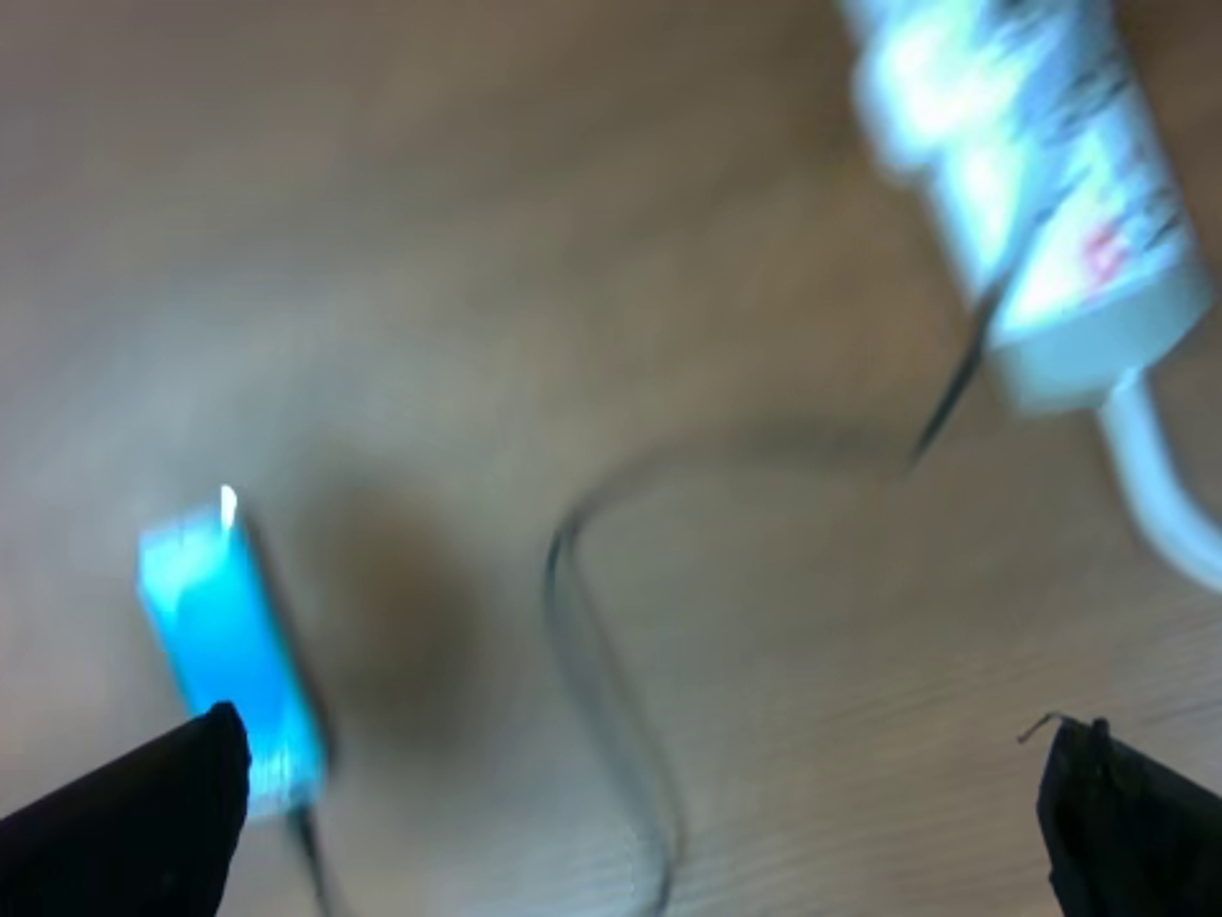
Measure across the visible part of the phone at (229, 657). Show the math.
Actual size ~ 16.1 cm
Endpoints: (179, 519), (285, 812)
Size in pixels = sqrt((285 - 179)**2 + (812 - 519)**2) = 312 px
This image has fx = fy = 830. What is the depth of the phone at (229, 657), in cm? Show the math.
Distance from the camera = focal length * actual size / size in pixels = 830 * 16.1 / 312 = 42.8 cm
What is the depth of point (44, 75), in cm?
42.6
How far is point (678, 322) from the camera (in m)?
0.361
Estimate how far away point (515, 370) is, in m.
0.379
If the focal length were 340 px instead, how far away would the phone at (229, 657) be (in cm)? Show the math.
Distance from the camera = focal length * actual size / size in pixels = 340 * 16.1 / 312 = 17.5 cm
